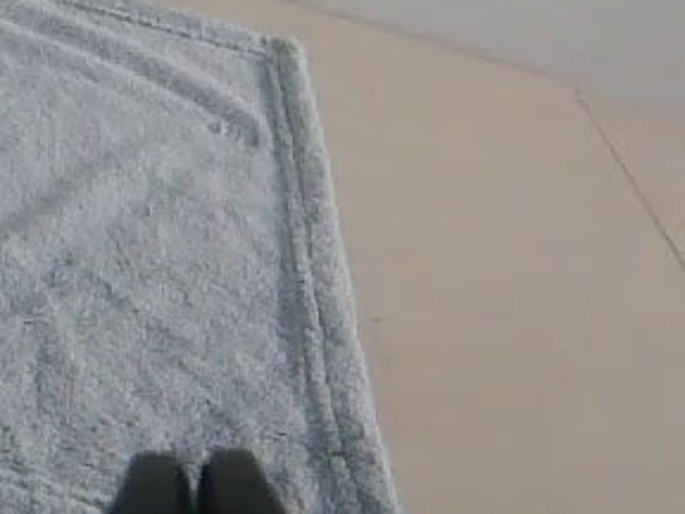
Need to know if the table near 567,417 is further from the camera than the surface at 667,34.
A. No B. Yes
A
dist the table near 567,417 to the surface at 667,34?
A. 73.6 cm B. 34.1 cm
B
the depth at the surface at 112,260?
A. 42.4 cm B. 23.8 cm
A
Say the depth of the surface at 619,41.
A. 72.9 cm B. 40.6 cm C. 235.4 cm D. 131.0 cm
A
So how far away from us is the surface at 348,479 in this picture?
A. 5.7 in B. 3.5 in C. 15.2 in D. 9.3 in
C
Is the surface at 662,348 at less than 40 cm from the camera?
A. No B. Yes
A
